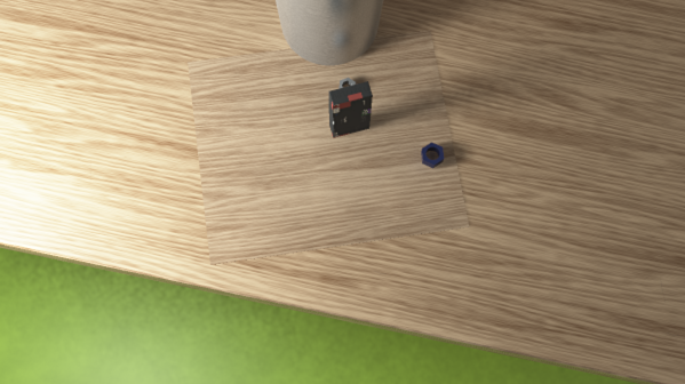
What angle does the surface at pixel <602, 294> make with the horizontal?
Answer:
0°
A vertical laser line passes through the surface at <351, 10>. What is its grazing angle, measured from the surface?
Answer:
1°
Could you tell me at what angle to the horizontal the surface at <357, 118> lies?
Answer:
90°
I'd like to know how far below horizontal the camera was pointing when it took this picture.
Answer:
73°
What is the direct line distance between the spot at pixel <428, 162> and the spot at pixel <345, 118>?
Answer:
11.6 centimeters
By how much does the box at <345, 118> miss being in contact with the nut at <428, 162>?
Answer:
6.9 centimeters
